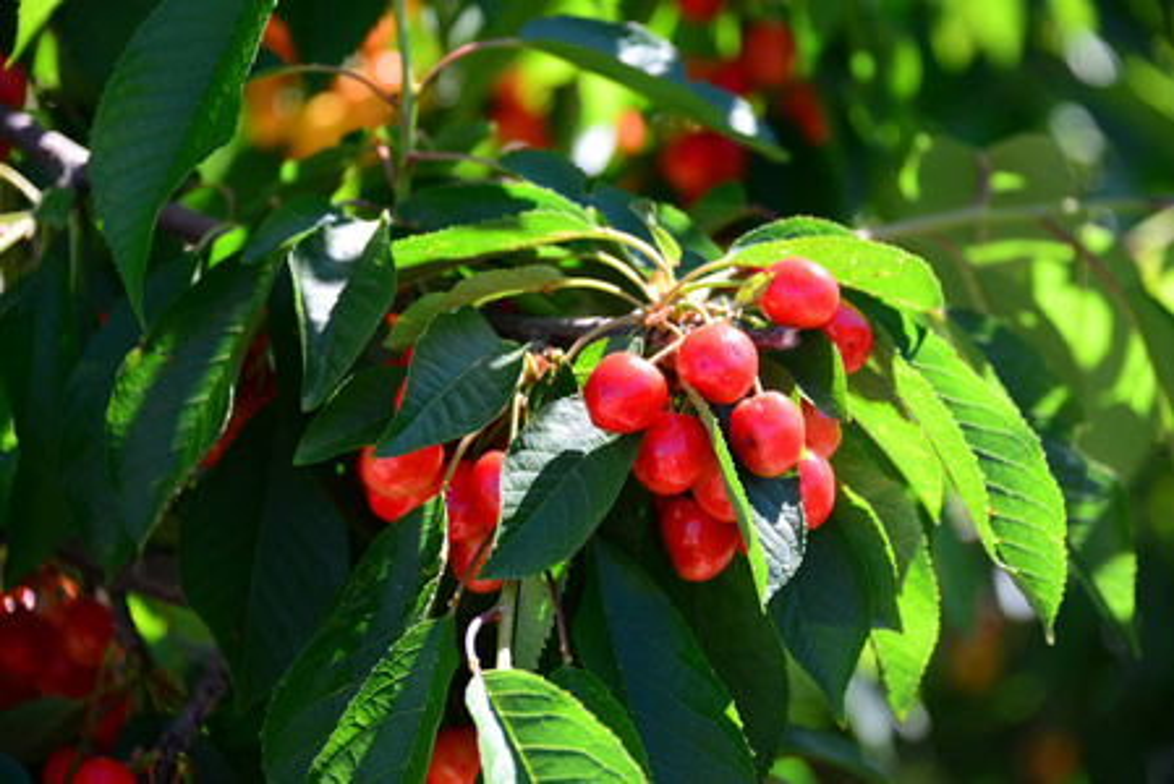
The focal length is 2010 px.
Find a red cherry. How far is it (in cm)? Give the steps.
Location: (401, 471)
Edge pixels: (359, 476), (443, 466)
Size in pixels = sqrt((443 - 359)**2 + (476 - 466)**2) = 85 px
True size ~ 2.1 cm
Distance from the camera = focal length * true size / size in pixels = 2010 * 2.1 / 85 = 49.7 cm
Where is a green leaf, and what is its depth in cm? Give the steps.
Location: (1005, 476)
Edge pixels: (932, 333), (1049, 636)
Size in pixels = sqrt((1049 - 932)**2 + (636 - 333)**2) = 325 px
True size ~ 8.5 cm
Distance from the camera = focal length * true size / size in pixels = 2010 * 8.5 / 325 = 52.6 cm
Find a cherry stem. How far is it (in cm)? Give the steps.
Location: (558, 618)
Edge pixels: (547, 571), (568, 665)
Size in pixels = sqrt((568 - 547)**2 + (665 - 571)**2) = 96 px
True size ~ 2.3 cm
Distance from the camera = focal length * true size / size in pixels = 2010 * 2.3 / 96 = 48.2 cm
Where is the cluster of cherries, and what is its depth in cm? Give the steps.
Location: (749, 419)
Edge pixels: (660, 526), (832, 278)
Size in pixels = sqrt((832 - 660)**2 + (526 - 278)**2) = 302 px
True size ~ 7.3 cm
Distance from the camera = focal length * true size / size in pixels = 2010 * 7.3 / 302 = 48.6 cm
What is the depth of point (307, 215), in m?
0.560
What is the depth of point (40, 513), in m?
0.596
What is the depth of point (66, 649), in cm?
65.7
